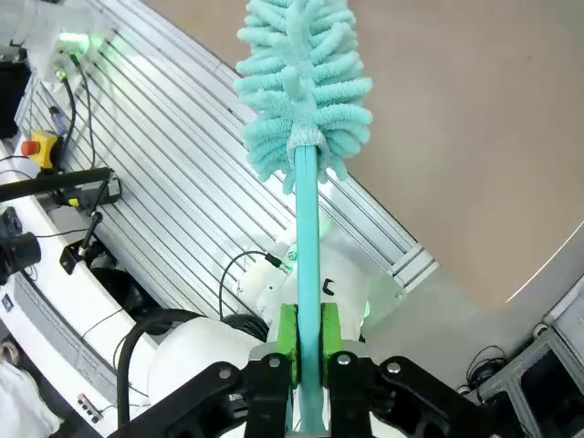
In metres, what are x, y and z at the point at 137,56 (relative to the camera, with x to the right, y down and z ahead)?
(-0.319, -0.354, 0.570)

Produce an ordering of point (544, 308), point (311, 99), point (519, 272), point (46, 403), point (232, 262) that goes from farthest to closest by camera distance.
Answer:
point (544, 308)
point (46, 403)
point (232, 262)
point (519, 272)
point (311, 99)

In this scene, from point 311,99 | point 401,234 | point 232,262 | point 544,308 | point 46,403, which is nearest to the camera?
point 311,99

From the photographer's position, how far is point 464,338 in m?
1.277

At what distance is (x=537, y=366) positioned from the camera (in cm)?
106.1

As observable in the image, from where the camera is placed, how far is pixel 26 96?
2.182 feet

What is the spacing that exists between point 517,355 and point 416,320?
60.0cm

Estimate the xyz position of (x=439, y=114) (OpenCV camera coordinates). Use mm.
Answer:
(181, -136, 357)

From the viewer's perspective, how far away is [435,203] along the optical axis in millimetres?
385

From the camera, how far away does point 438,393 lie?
0.084 meters

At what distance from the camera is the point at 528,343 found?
1.209 meters

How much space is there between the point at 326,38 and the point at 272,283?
1.627 ft

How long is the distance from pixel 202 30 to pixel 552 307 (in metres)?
1.665

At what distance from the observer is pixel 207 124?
1.881 feet

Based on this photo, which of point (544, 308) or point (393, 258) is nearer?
point (393, 258)

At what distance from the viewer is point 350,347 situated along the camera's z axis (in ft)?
0.377

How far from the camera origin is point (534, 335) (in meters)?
1.179

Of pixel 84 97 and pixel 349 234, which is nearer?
pixel 349 234

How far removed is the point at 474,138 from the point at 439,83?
80 mm

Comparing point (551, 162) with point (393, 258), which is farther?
point (393, 258)

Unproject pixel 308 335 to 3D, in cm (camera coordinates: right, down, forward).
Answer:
(0.7, 4.3, 12.4)

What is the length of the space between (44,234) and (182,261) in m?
0.354

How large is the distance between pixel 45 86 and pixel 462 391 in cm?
199.9
